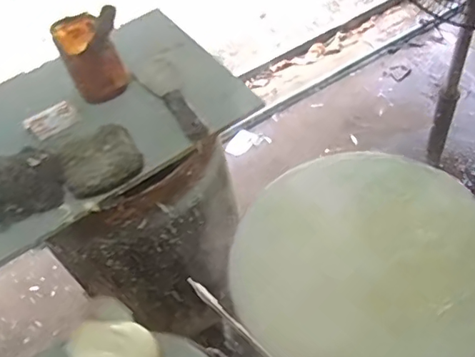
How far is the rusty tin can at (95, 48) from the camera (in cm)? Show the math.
Edge pixels: (80, 13), (106, 101)
Real size ≈ 14.4 cm
Size in the image = sqrt((106 - 80)^2 + (101 - 13)^2) = 92 px
Focal length ≈ 490 px
Depth = focal length * real size / size in the image = 490 * 14.4 / 92 = 76.7 cm
